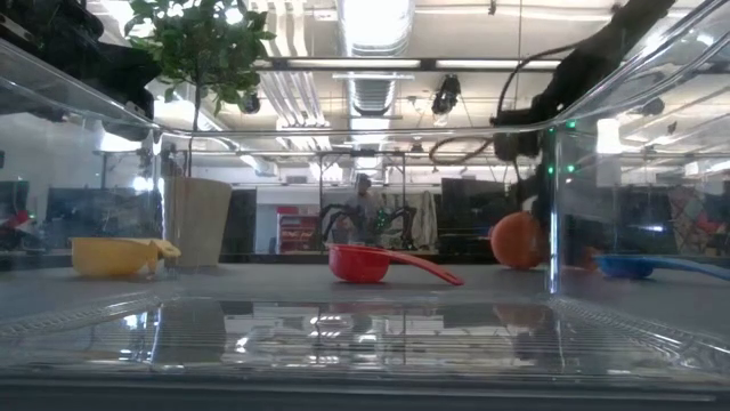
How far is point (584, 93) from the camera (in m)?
0.485
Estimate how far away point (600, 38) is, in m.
0.477
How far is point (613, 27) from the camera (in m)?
0.474
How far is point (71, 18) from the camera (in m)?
0.370
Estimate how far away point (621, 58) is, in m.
0.482
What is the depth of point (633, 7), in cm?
46.3
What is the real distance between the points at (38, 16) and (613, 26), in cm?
64.0
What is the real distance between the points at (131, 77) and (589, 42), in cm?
53.3
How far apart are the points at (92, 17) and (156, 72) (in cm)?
11.4
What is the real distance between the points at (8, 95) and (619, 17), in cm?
68.0
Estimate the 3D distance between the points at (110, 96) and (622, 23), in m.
0.594
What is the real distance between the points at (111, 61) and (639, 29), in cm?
58.7
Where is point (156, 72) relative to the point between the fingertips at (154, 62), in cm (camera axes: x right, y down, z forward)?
0.0, 0.8, 0.4
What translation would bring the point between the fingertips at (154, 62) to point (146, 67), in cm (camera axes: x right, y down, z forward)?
-1.1, 0.3, 0.5
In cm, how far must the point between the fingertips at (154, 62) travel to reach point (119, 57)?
2.8
